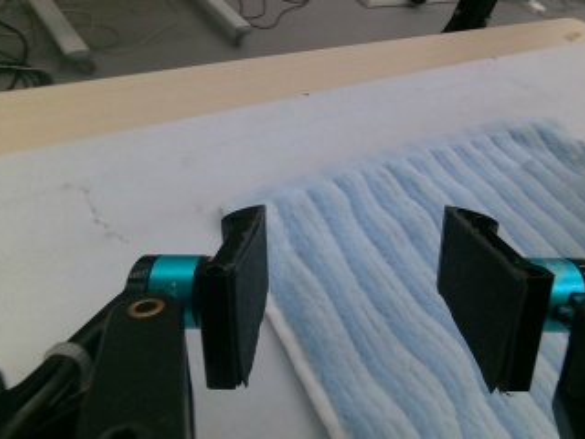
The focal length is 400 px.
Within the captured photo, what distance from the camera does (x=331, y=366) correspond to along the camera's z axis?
149 mm

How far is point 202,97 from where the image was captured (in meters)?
0.247

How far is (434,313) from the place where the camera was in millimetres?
170

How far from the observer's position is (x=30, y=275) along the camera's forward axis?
156 millimetres

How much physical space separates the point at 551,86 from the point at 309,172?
0.259m

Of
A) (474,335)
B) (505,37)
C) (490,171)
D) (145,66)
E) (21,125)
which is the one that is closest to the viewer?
(474,335)

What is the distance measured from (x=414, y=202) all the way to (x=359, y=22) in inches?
72.94

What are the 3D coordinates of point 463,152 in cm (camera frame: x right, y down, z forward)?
(11.0, -4.3, 24.7)

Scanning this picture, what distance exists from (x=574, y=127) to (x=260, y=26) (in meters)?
1.567

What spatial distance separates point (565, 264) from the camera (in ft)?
0.247

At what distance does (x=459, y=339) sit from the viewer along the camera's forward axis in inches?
6.45

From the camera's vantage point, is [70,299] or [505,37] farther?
[505,37]

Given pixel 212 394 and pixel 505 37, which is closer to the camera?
pixel 212 394

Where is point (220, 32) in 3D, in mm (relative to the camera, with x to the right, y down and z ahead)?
(-279, -731, 1561)

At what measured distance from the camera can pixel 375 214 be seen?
0.662 ft

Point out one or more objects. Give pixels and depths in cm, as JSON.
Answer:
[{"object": "towel", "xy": [395, 269], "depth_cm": 18.2}]

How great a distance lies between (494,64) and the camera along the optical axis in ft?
1.097

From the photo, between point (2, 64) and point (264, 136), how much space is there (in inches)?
53.55
